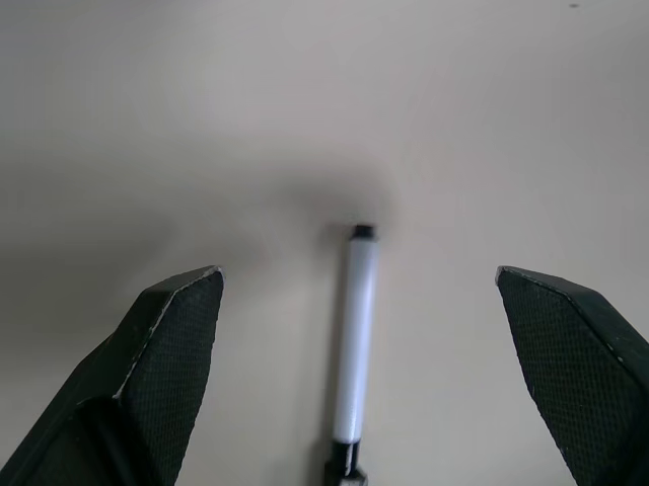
Q: ok so pixel (408, 167) and pixel (590, 406), which one is further away from the camera in this shot
Tell me briefly.
A: Looks like pixel (408, 167).
Q: Based on this photo, what's the distance between pixel (356, 404) and pixel (315, 449)? (Unit: cm) Answer in a sentence.
A: They're about 1.9 centimetres apart.
Q: How far back from the lens is pixel (315, 449)? (Unit: cm) Tell me briefly.
A: Roughly 12.4 centimetres from the viewpoint.
